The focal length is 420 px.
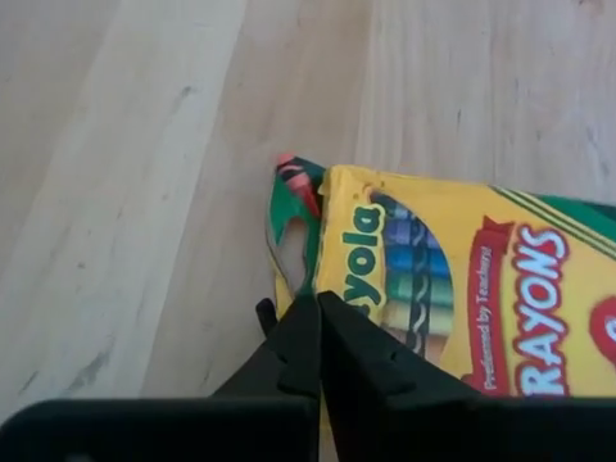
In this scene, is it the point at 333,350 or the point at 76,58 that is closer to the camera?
the point at 333,350

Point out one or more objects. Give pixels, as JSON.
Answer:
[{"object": "box", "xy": [481, 295]}]

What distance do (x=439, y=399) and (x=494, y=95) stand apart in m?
0.10

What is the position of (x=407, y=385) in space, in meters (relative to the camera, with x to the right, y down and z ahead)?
(0.014, 0.023, 0.062)

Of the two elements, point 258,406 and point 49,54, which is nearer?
point 258,406

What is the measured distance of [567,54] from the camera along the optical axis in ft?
0.42

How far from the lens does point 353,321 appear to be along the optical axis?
87 millimetres

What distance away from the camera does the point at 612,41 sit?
0.13m

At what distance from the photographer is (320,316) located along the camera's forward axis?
90 mm

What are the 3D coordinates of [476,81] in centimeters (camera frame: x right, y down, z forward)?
(4.8, -4.3, 12.2)

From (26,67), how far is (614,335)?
0.529ft

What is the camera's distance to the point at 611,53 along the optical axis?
13.1 centimetres

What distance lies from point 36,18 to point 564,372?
162 mm

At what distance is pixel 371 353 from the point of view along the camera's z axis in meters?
0.07

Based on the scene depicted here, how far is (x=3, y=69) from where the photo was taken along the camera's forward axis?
0.10 metres

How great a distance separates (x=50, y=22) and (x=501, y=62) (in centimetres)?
12.9

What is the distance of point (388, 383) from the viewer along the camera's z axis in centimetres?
6.3

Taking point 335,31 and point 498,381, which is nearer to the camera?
point 498,381
